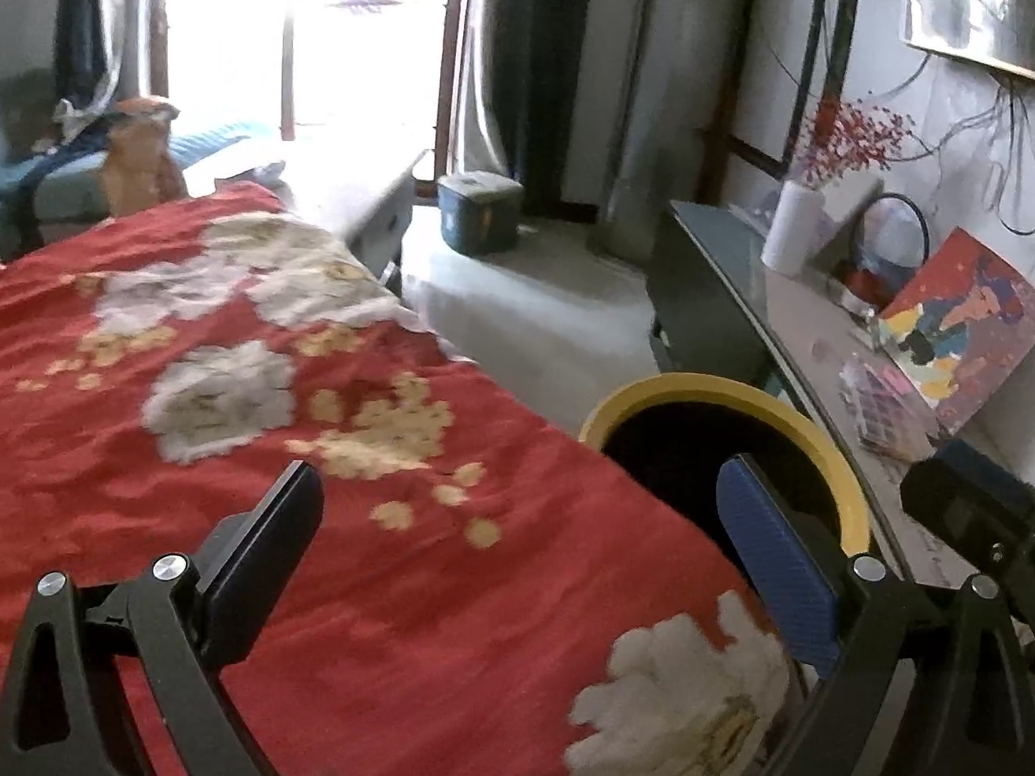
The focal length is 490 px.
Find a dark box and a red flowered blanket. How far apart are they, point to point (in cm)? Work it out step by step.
Dark box: at (480, 212), depth ≈ 169.9 cm
Red flowered blanket: at (198, 432), depth ≈ 25.2 cm
Difference across the image ≈ 50.7 cm
Depth difference = 169.9 - 25.2 = 144.7 cm
Straight-line distance = sqrt(difference across the image^2 + depth difference^2) = sqrt(50.7^2 + 144.7^2) = 153.3 cm
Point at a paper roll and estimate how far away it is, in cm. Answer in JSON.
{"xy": [793, 227], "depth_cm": 87.9}
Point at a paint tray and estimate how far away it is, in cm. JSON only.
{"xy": [885, 393], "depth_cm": 56.2}
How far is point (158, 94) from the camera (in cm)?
181.4
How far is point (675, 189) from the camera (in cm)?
172.1
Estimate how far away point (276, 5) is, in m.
1.718
